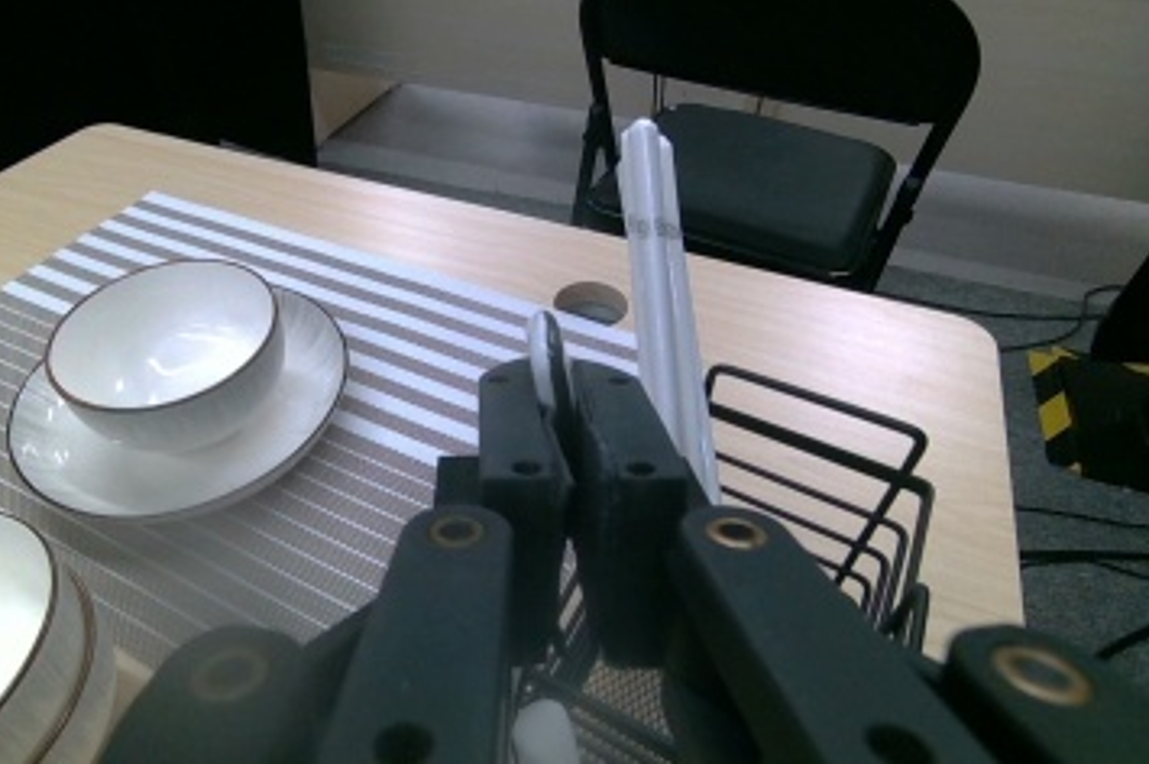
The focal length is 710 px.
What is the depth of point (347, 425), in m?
0.404
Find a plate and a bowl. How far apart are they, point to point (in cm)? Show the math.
Plate: pixel (105, 480), depth ~ 36.7 cm
Bowl: pixel (166, 351), depth ~ 38.8 cm
Gap in the image plane ~ 7.2 cm
Depth gap = 38.8 - 36.7 = 2.1 cm
Total distance = sqrt(gap in the image plane**2 + depth gap**2) = sqrt(7.2**2 + 2.1**2) = 7.5 cm
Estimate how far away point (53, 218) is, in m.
0.572
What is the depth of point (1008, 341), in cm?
141.0
